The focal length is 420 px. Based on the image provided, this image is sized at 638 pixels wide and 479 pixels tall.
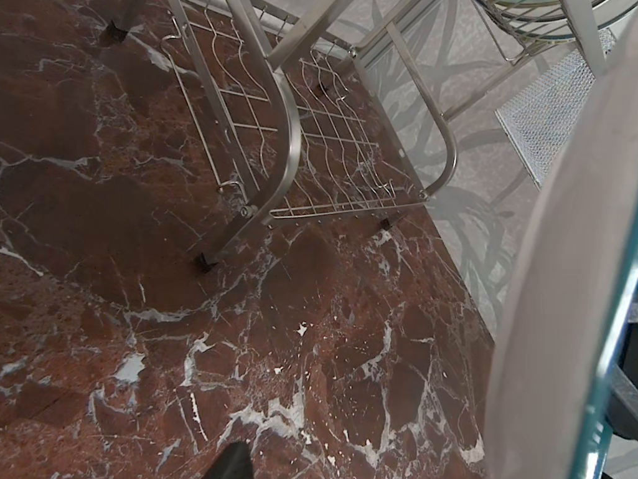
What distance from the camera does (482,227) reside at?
751 millimetres

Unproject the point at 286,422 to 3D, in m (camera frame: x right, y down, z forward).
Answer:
(-0.025, 0.143, 0.363)

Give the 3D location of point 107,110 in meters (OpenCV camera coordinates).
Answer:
(-0.176, -0.104, 0.386)

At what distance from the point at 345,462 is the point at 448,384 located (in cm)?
22.4

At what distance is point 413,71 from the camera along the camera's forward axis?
1.848 feet

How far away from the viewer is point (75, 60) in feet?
1.26

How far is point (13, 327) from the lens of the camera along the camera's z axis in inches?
10.79

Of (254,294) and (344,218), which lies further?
(344,218)

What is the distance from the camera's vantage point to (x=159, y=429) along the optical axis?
29.9 cm

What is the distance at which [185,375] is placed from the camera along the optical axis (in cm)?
32.5

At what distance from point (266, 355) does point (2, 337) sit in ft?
0.59

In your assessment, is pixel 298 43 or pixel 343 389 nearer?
pixel 298 43

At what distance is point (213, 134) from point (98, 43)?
120 mm

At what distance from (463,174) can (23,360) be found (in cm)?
68.6

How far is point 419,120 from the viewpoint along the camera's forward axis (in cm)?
80.5

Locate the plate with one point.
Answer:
[594, 245]

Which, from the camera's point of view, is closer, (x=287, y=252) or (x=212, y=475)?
(x=212, y=475)

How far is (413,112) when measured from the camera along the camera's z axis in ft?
2.65
